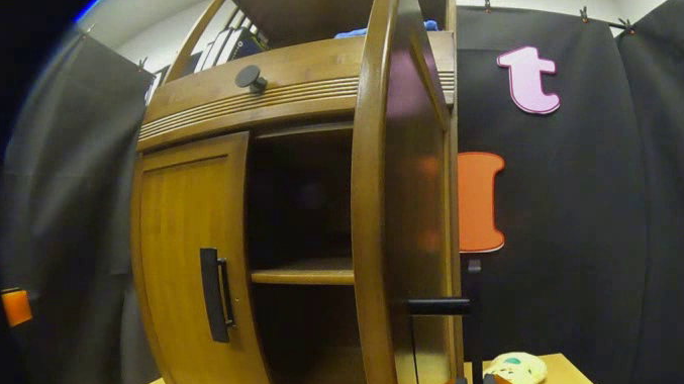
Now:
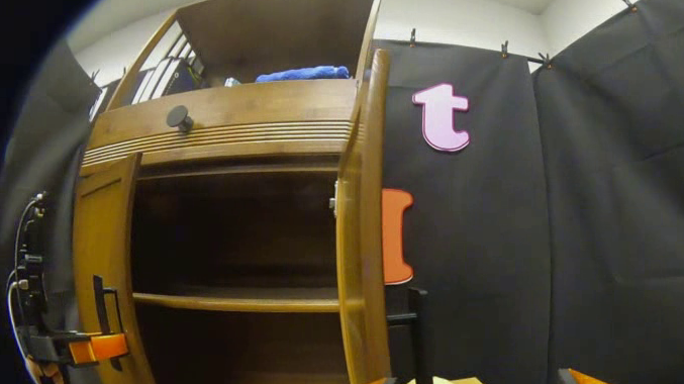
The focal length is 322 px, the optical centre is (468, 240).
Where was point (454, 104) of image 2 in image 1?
[540, 67]
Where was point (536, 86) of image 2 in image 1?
[622, 51]
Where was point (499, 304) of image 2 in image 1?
[592, 277]
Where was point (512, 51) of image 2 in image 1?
[592, 16]
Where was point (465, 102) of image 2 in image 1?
[552, 65]
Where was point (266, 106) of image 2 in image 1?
[350, 60]
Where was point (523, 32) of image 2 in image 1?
[595, 0]
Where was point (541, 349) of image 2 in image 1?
[633, 325]
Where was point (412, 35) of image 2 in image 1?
[486, 1]
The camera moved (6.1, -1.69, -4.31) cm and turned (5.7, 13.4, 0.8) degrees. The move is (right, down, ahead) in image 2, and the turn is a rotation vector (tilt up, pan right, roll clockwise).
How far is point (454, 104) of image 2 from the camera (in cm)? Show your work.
Match in image 1: (540, 67)
Lens distortion: too large to triangulate
Depth ~ 109.0 cm
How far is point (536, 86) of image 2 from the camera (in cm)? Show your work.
Match in image 1: (622, 51)
Lens distortion: too large to triangulate
Depth ~ 123.0 cm
